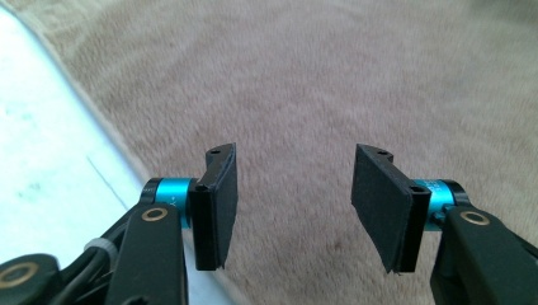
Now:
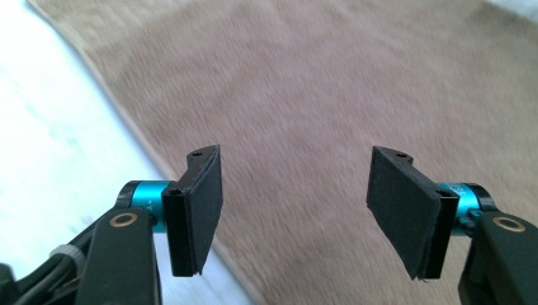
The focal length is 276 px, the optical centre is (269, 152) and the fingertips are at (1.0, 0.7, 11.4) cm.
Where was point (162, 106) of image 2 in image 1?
[116, 78]
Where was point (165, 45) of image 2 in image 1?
[124, 25]
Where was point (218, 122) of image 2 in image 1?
[171, 90]
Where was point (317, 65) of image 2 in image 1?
[274, 33]
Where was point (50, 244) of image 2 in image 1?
out of view
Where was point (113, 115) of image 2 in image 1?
[68, 90]
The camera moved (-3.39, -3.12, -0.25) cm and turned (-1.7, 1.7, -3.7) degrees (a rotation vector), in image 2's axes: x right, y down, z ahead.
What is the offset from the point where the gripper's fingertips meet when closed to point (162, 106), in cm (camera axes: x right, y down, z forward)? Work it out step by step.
In image 1: (116, 78)
Lens distortion: small
With the camera's turn undone = (116, 78) rotated by (1.7, -1.7, 3.7) degrees = (109, 58)
Disparity in x = 109 - 162 = -53 px
Pixels from centre = 109 - 269 = -160 px
Depth = (focal length * move right - pixels from centre * move ahead) / disparity = (276 * (-3.39) - (-160) * (-0.25)) / (-53) = (-935.64 - 40) / (-53) = -975.64 / (-53) = 18.4 cm
Right of the camera = (x - centre x) * depth / focal length = (162 - 269) * 18.4 / 276 = -7.1 cm
Down from the camera = (y - centre y) * depth / focal length = (106 - 152) * 18.4 / 276 = -3.1 cm
From the fingertips = (right, down, depth) - fingertips = (-7.1, -3.1, 18.4) - (1.0, 0.7, 11.4) = (-8.1, -3.8, 7.0) cm
Between the fingers? no
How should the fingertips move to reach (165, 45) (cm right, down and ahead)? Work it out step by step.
In image 1: (124, 25)
Lens distortion: small
With the camera's turn undone = (124, 25) rotated by (1.7, -1.7, 3.7) degrees = (120, 3)
Disparity in x = 120 - 165 = -45 px
Pixels from centre = 120 - 269 = -149 px
Depth = (focal length * move right - pixels from centre * move ahead) / disparity = (276 * (-3.39) - (-149) * (-0.25)) / (-45) = (-935.64 - 37.25) / (-45) = -972.89 / (-45) = 21.6 cm
Right of the camera = (x - centre x) * depth / focal length = (165 - 269) * 21.6 / 276 = -8.1 cm
Down from the camera = (y - centre y) * depth / focal length = (45 - 152) * 21.6 / 276 = -8.4 cm
From the fingertips = (right, down, depth) - fingertips = (-8.1, -8.4, 21.6) - (1.0, 0.7, 11.4) = (-9.1, -9.1, 10.2) cm
Between the fingers? no
